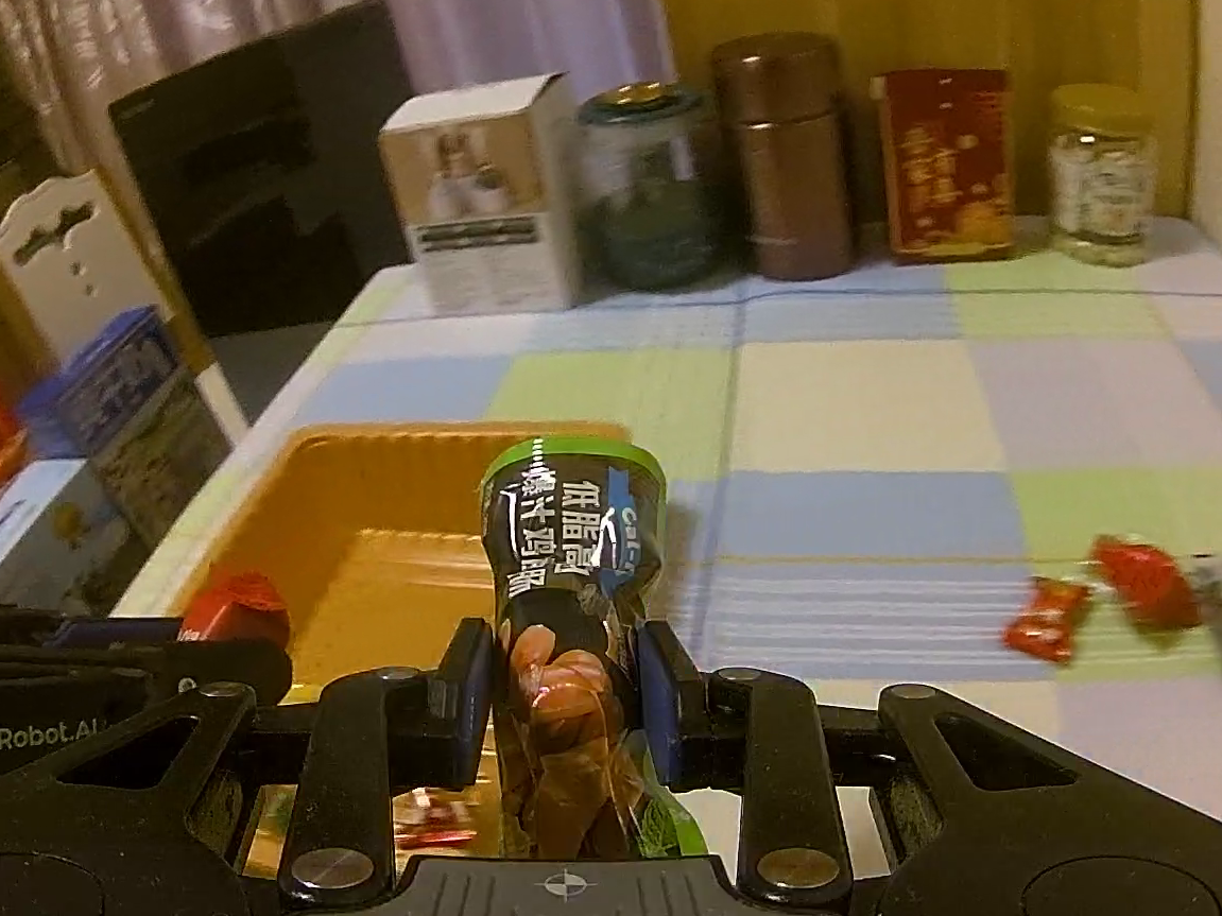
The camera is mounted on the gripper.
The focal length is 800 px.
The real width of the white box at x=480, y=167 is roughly 152 mm.
